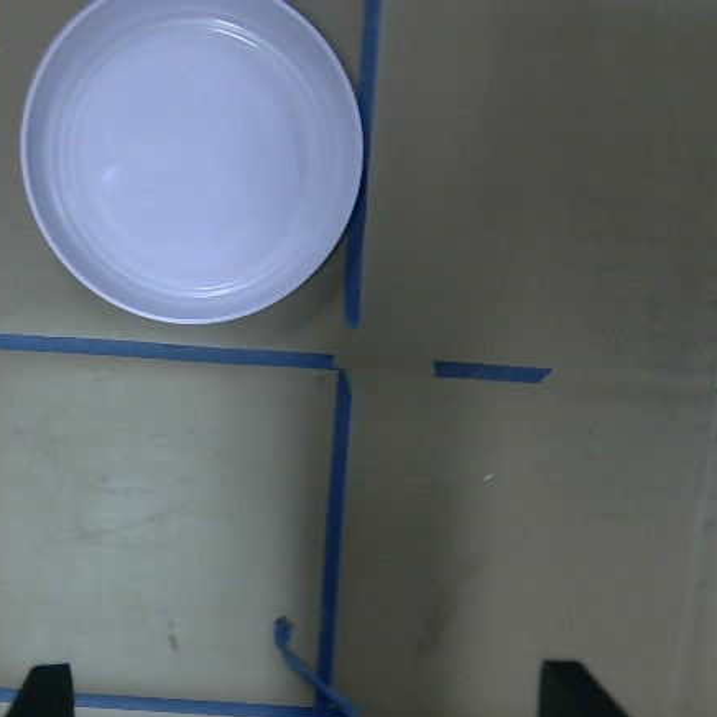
Is the plate near (193, 140) positioned to the left or right of the gripper in this frame?
Left
Determine the axial distance between the fingertips and the plate near (193, 140). Measure in mm. No need to be exact.
322 mm
vertical distance from gripper axis to the plate near (193, 140) (tool frame)? Measure in mm. No need to be exact.
Up by 181 mm
